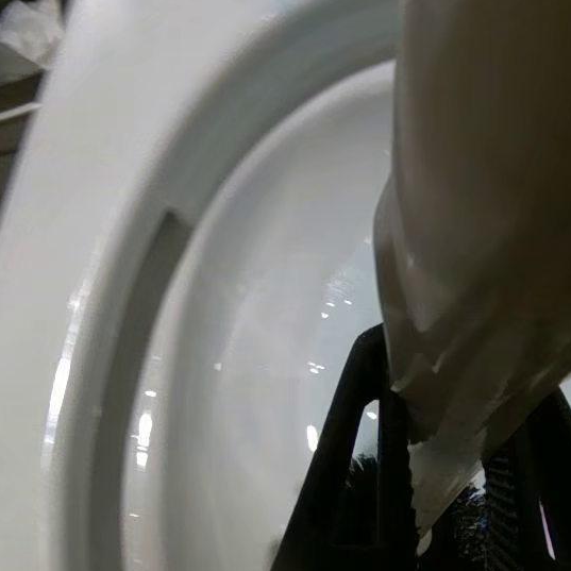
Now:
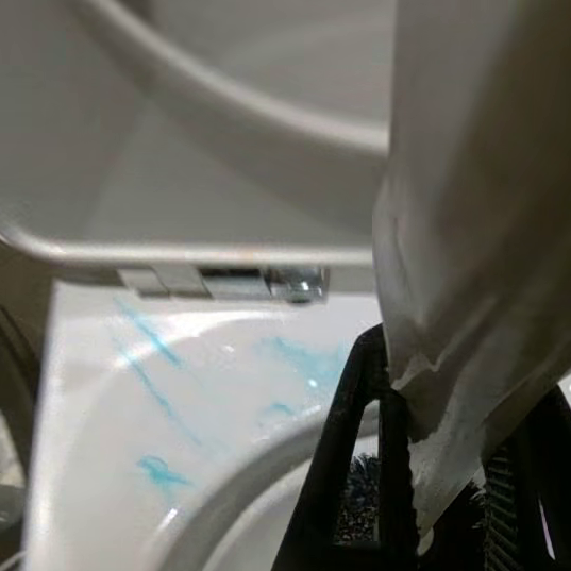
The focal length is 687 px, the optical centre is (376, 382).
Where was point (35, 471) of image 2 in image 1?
out of view
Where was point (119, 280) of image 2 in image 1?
out of view
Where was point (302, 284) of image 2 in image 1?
out of view
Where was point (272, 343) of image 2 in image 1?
out of view
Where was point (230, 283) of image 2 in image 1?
out of view
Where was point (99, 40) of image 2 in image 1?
out of view
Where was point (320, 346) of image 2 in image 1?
out of view
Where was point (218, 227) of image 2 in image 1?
out of view
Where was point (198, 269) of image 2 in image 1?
out of view
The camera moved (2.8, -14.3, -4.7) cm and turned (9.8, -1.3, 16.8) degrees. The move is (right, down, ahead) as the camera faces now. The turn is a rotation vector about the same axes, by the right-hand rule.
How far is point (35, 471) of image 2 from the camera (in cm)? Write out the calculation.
Same point in image 1: out of view, so can't triangulate
Depth by eye ≈ 33.0 cm
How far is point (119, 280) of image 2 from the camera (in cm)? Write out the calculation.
Same point in image 1: out of view, so can't triangulate
Depth by eye ≈ 34.4 cm
